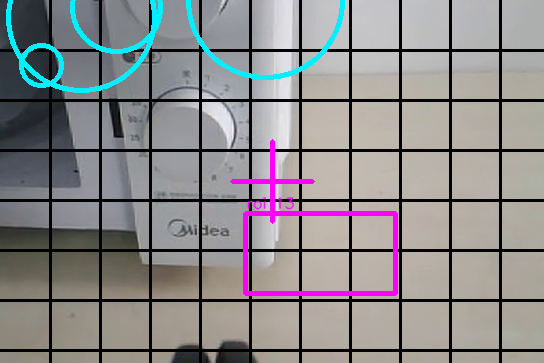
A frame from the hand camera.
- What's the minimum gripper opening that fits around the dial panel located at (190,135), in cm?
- The width across the dial panel located at (190,135) works out to 4.5 centimeters.
